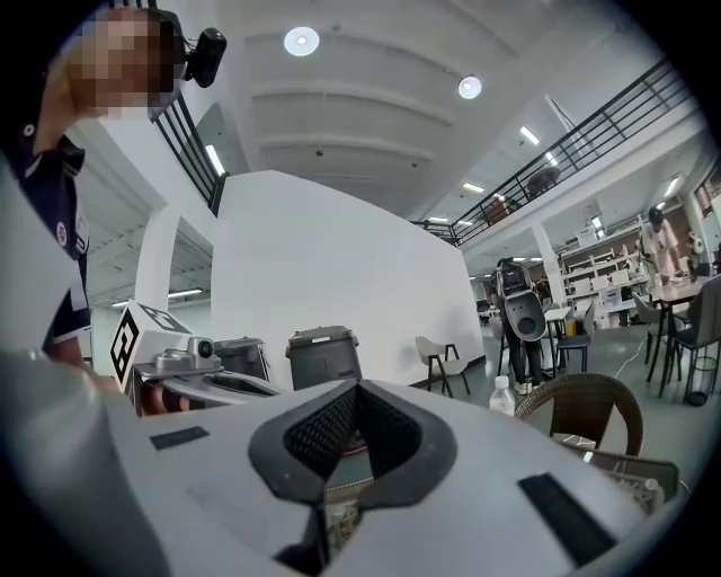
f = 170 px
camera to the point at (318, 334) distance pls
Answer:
4.1 feet.
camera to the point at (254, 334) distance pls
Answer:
5.5 feet.
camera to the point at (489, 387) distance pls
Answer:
5.2 feet.
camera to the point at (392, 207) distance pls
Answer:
23.0 feet.
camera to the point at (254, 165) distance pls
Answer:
10.5 feet.
